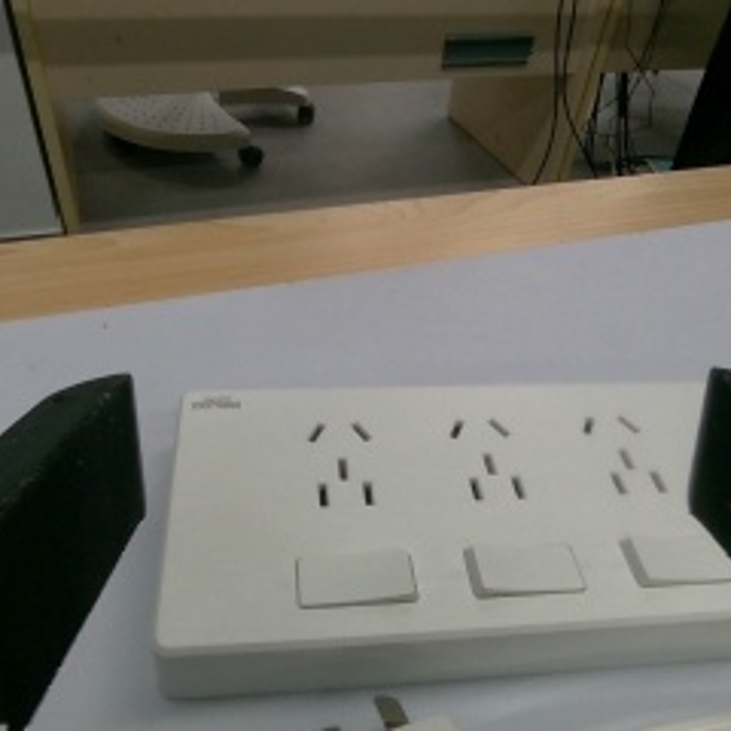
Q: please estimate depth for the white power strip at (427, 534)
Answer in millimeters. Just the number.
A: 179
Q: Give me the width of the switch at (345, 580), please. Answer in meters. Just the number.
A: 0.012
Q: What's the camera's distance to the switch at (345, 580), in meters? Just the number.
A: 0.165
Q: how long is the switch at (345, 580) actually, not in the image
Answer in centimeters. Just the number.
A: 2.8
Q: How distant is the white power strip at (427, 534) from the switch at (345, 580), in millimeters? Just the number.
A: 27
